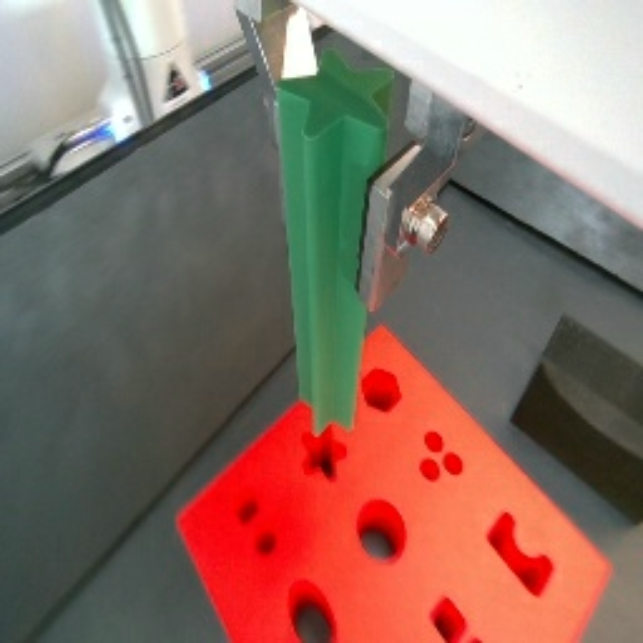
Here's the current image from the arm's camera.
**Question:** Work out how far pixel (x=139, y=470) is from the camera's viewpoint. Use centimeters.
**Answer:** 35.1 centimeters.

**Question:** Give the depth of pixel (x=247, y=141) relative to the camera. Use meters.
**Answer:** 0.415 meters.

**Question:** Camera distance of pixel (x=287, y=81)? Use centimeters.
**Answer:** Approximately 11.6 centimeters.

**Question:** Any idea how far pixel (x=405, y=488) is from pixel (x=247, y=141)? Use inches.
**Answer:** Roughly 11.8 inches.

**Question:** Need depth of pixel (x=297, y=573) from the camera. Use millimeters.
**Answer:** Close to 284 millimeters.

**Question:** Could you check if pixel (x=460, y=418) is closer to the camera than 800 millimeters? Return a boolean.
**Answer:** true

